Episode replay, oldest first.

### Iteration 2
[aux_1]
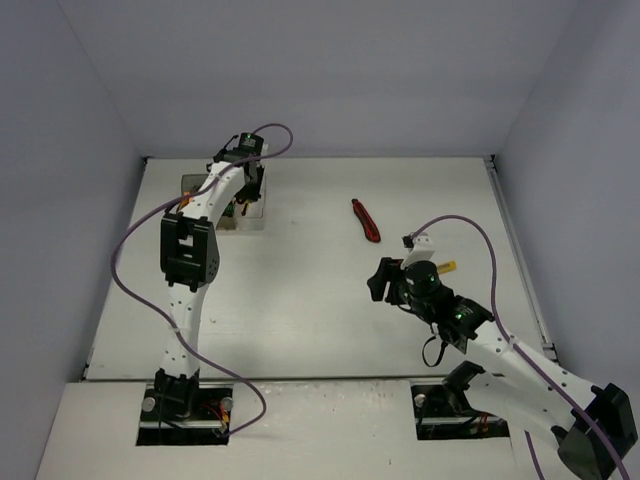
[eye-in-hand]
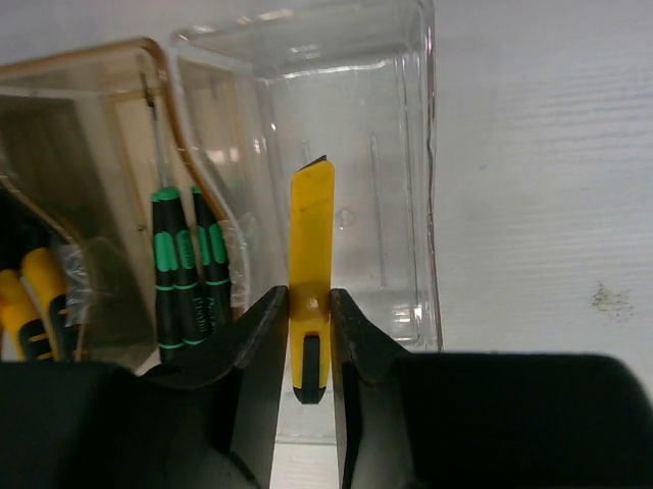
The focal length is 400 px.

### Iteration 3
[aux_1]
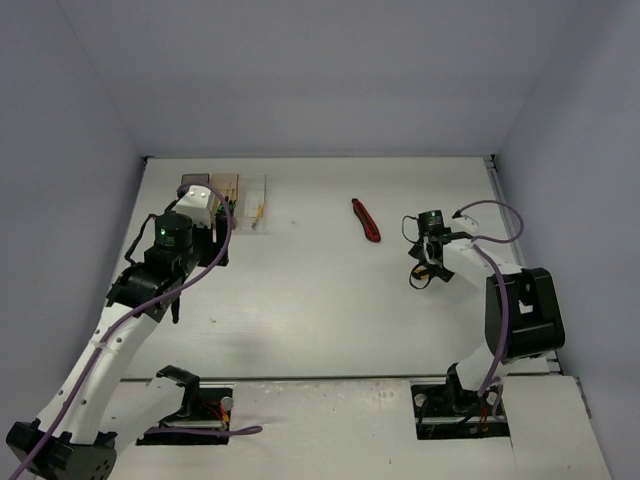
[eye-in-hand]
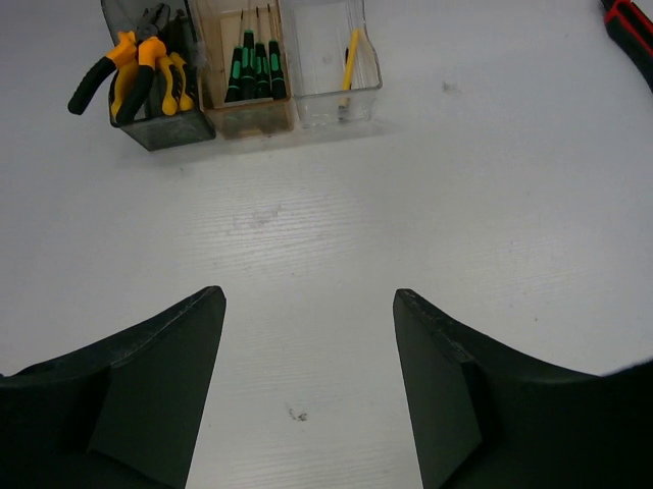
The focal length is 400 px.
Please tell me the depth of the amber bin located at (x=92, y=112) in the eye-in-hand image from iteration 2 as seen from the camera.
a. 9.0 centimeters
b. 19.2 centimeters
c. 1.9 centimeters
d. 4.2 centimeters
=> b
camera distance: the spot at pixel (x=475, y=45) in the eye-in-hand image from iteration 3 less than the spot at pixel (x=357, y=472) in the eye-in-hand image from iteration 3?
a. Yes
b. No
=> b
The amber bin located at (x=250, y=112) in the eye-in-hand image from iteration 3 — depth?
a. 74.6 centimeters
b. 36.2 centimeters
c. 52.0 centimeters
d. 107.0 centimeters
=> b
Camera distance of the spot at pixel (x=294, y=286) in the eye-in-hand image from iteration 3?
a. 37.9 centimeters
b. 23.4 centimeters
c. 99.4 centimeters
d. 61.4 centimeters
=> a
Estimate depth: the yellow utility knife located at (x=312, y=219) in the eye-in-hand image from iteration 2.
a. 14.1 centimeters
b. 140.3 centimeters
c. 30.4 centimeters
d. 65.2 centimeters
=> a
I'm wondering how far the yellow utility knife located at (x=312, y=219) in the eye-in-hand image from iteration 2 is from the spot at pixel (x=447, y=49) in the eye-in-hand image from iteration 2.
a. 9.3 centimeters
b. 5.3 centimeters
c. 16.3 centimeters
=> a
